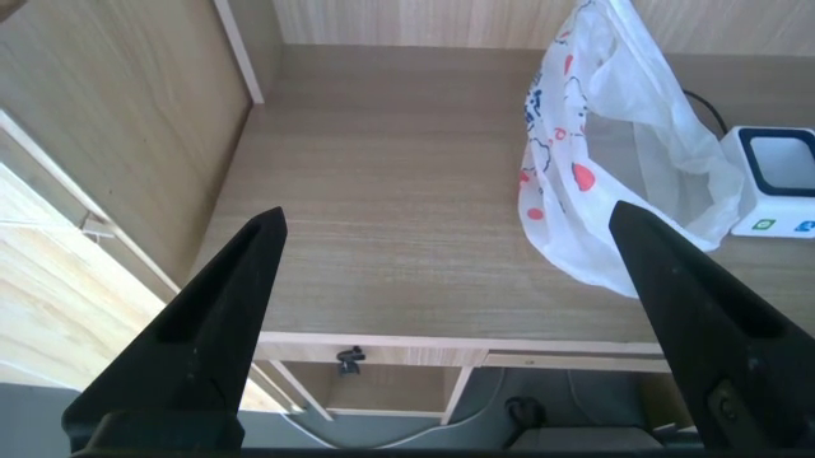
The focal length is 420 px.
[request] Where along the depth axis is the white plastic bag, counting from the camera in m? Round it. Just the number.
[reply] 0.56
